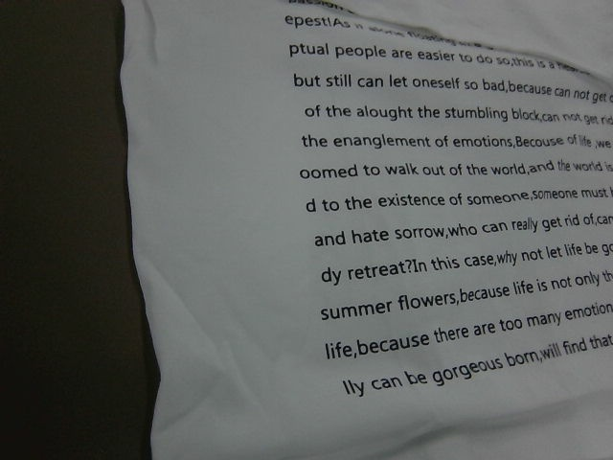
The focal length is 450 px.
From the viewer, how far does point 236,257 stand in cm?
20.5

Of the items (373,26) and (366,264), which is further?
(373,26)

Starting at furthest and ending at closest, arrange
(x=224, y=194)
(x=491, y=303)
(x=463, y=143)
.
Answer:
(x=463, y=143) > (x=491, y=303) > (x=224, y=194)

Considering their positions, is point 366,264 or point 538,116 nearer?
point 366,264

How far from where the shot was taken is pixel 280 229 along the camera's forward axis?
212 mm

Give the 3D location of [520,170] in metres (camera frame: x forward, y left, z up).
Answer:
(0.261, -0.125, 0.037)

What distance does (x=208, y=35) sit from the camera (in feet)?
0.76

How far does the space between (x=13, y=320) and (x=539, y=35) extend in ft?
1.12

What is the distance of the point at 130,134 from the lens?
0.701 ft

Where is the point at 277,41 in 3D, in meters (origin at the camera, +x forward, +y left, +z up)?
(0.239, 0.016, 0.103)

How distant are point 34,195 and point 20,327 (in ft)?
0.19

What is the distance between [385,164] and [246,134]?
0.07 meters

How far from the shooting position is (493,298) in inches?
9.19

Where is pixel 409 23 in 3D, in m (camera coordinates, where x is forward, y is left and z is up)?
(0.266, -0.061, 0.125)

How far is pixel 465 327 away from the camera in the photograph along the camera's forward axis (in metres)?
0.22

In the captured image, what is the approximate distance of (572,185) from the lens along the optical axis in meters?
0.27

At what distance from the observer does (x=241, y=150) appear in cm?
21.9

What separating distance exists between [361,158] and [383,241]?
0.149 feet

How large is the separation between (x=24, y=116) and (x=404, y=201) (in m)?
0.19

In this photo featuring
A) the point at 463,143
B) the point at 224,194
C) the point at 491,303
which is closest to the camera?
the point at 224,194

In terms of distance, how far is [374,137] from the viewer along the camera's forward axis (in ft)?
0.79

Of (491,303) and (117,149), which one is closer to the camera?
(117,149)

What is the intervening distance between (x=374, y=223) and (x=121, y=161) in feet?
0.41
